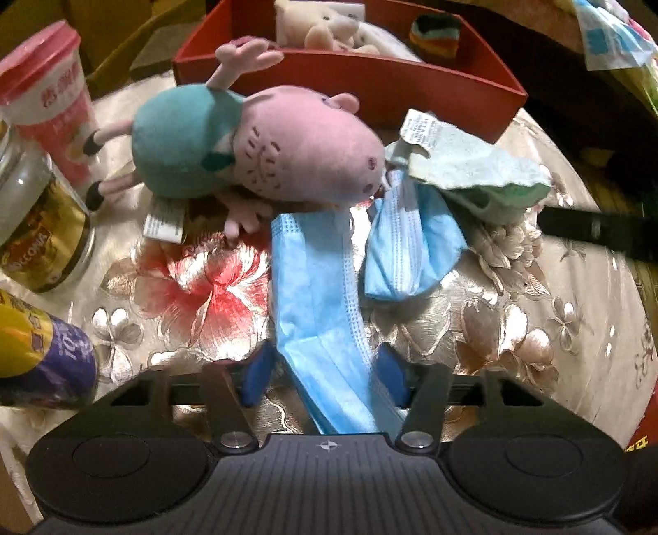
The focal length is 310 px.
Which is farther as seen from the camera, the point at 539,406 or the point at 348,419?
the point at 348,419

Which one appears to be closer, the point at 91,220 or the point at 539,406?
the point at 539,406

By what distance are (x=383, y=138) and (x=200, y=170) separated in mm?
151

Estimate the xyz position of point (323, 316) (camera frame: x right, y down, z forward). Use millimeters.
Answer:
(-3, 20, 158)

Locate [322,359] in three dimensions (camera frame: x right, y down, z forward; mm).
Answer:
(-3, 41, 150)

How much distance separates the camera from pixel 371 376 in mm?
154

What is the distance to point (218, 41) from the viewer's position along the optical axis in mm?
232

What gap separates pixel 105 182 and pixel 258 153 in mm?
115

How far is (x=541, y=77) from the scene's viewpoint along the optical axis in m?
0.432

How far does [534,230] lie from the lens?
22.0 centimetres

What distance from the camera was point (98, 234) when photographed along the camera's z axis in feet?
0.576

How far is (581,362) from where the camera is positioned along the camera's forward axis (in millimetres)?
184

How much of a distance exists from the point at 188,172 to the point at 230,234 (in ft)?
0.151

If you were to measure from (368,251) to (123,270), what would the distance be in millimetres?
160

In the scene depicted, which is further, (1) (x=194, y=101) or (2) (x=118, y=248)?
(2) (x=118, y=248)

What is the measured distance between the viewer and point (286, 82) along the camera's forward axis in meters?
0.189

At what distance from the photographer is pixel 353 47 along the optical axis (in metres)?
0.224

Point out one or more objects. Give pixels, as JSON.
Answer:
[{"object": "yellow-and-purple can", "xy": [39, 354]}, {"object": "pink-lidded plastic cup", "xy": [43, 97]}]
